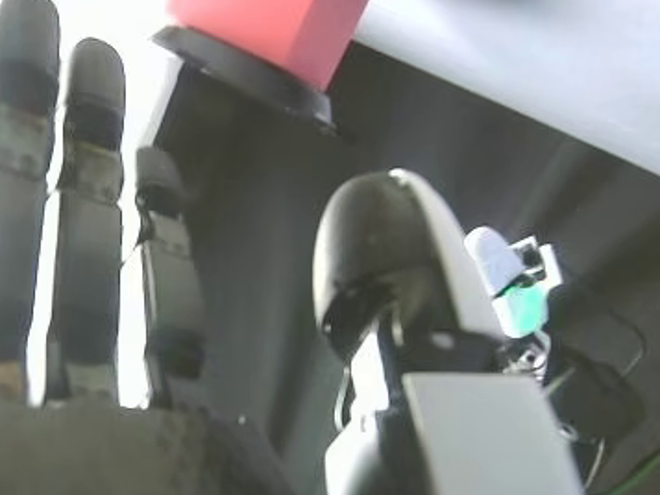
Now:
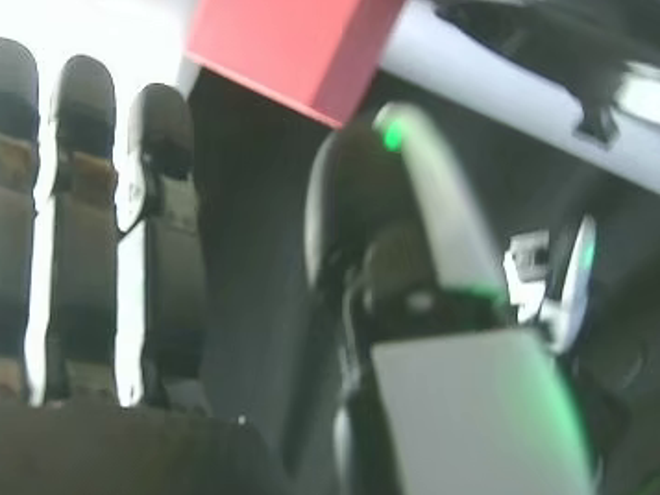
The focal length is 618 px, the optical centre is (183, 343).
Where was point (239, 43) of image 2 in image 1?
[217, 3]
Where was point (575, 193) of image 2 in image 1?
[559, 169]
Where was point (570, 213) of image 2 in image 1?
[554, 190]
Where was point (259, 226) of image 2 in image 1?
[248, 205]
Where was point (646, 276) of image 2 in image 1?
[628, 251]
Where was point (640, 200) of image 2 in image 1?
[623, 176]
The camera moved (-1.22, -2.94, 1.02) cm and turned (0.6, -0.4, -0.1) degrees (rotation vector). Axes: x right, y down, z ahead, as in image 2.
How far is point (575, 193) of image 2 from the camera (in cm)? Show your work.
Same point in image 1: (559, 169)
Lens distortion: too large to triangulate
Depth ≈ 94.4 cm
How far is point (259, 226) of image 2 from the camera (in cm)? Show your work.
Same point in image 1: (248, 205)
Lens distortion: small
Without the rotation = (248, 205) rotated by (-0.6, 0.4, 0.1) degrees = (252, 212)
Parallax in y = 212 − 226 = -14 px
Pixels from centre = 212 − 343 = -131 px
Depth = (focal length × move down − pixels from centre × move ahead) ÷ parallax = (618 × (-2.94) − (-131) × 1.02) ÷ (-14) = (-1816.92 − (-133.62)) ÷ (-14) = -1683.3 ÷ (-14) = 120.2 cm
